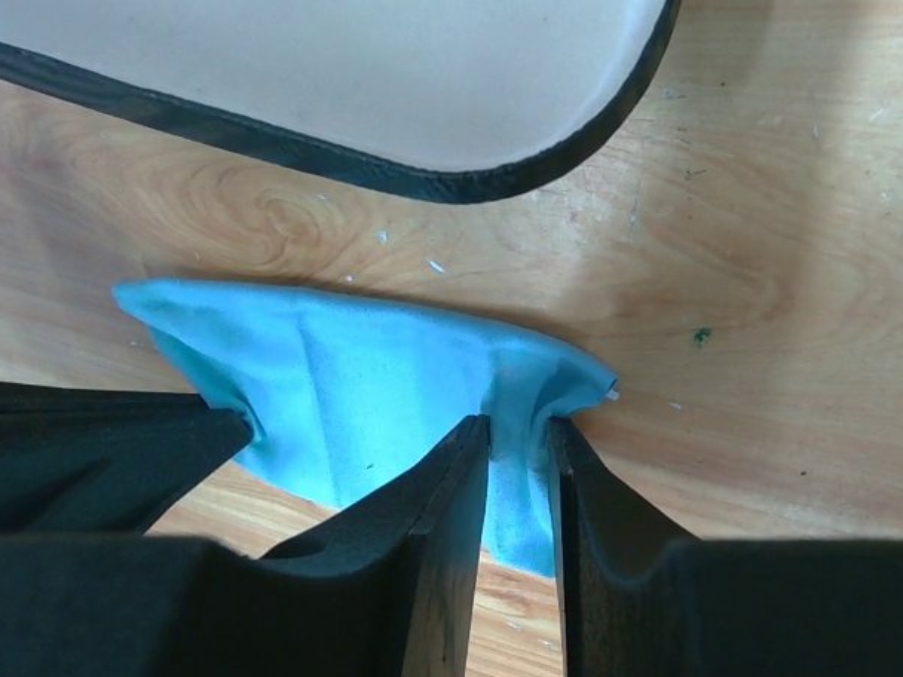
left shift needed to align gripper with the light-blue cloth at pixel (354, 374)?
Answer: yes
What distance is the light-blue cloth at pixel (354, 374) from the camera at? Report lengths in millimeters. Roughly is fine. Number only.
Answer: 162
